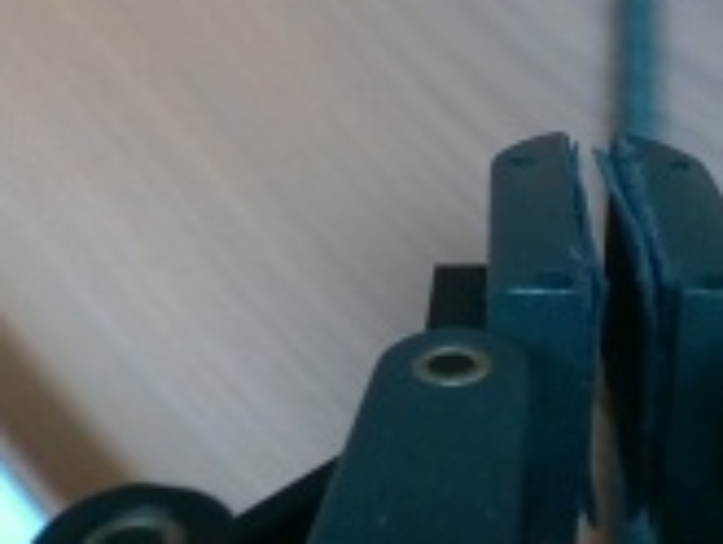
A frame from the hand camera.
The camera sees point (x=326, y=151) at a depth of 13.3 cm.
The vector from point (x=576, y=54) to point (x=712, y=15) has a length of 2.0 cm.
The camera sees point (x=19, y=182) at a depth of 13.8 cm.
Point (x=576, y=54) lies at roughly 12.9 cm from the camera.
